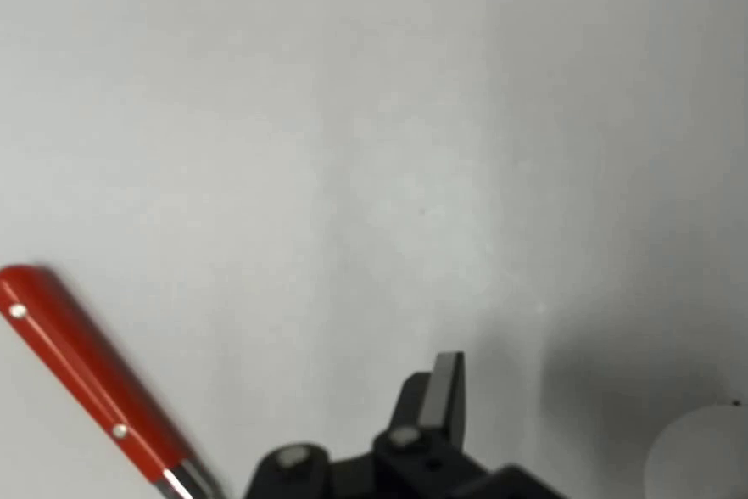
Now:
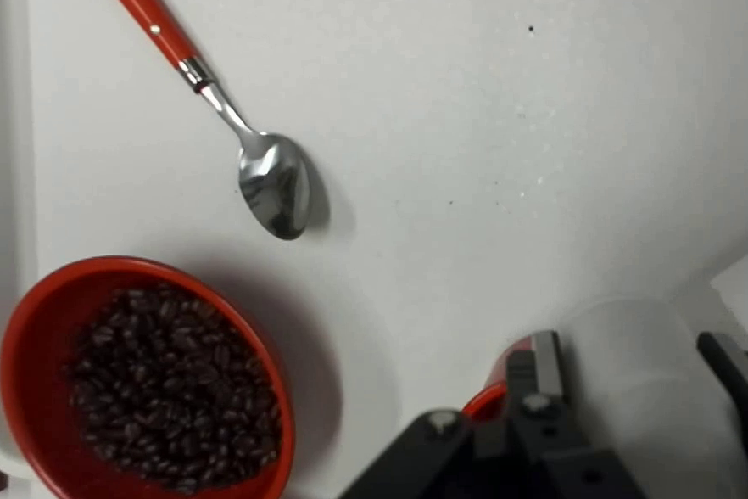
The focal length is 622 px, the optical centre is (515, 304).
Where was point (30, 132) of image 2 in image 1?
out of view
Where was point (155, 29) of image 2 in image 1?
[120, 429]
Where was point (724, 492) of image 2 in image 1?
moved
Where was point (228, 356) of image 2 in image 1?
out of view
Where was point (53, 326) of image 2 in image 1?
out of view
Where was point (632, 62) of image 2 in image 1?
out of view
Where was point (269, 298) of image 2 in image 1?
out of view
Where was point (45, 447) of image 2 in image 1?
out of view
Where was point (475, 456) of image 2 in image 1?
on the gripper
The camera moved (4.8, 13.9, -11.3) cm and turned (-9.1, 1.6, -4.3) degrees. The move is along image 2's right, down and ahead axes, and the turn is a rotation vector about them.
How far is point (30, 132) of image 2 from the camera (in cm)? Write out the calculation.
Match in image 1: out of view, so can't triangulate
Estimated depth: about 35.0 cm
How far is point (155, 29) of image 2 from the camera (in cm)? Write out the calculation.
Match in image 1: (120, 429)
Lens distortion: small
Corrected for the turn = (120, 429) rotated by (9.1, -1.6, 4.3) degrees = (97, 300)
Disparity in y = 300 - 29 = 271 px
Pixels from centre = 300 - 304 = -4 px
Depth = (focal length * move down - pixels from centre * move ahead) / disparity = (622 * 13.9 - (-4) * (-11.3)) / 271 = (8645.8 - 45.2) / 271 = 8600.6 / 271 = 31.7 cm
